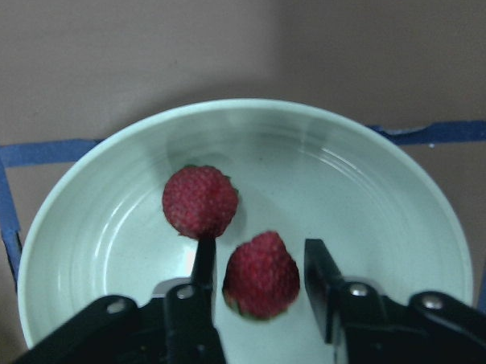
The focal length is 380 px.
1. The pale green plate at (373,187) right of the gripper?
Yes
